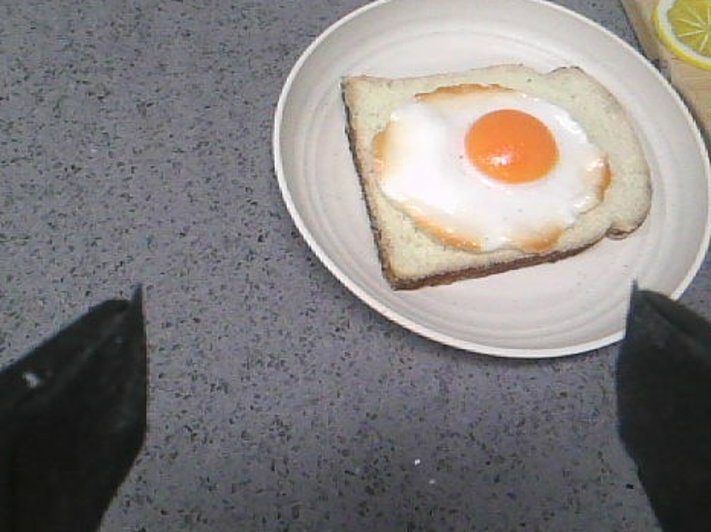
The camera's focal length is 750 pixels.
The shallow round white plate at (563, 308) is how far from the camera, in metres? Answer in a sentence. The estimated depth of the shallow round white plate at (563, 308) from the camera is 0.318 metres.
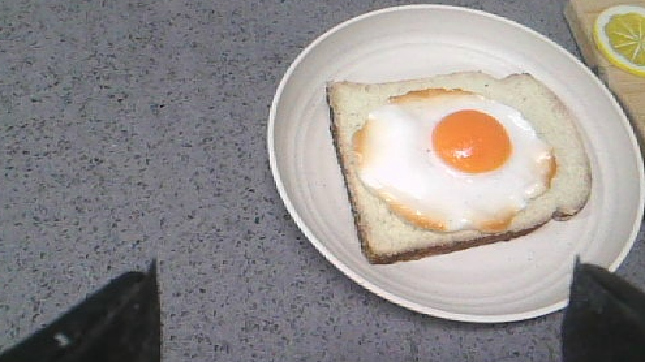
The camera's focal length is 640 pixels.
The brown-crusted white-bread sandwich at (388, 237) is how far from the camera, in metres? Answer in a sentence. The estimated depth of the brown-crusted white-bread sandwich at (388, 237) from the camera is 0.307 metres.
